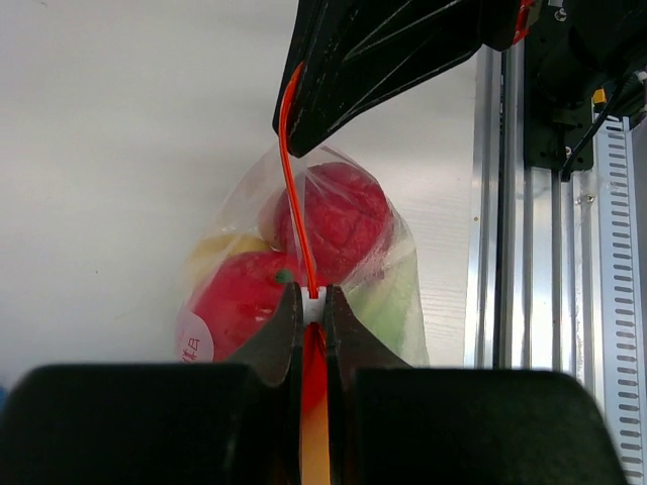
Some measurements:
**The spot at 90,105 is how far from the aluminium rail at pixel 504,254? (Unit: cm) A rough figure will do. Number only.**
45

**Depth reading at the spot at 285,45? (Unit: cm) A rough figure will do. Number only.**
43

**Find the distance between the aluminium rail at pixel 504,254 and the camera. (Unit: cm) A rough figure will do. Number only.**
39

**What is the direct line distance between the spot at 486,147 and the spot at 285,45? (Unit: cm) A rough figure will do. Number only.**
24

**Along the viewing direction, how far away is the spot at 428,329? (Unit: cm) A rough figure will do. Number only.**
37

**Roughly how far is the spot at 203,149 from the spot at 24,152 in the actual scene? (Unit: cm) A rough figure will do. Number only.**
18

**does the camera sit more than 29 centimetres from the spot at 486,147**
yes

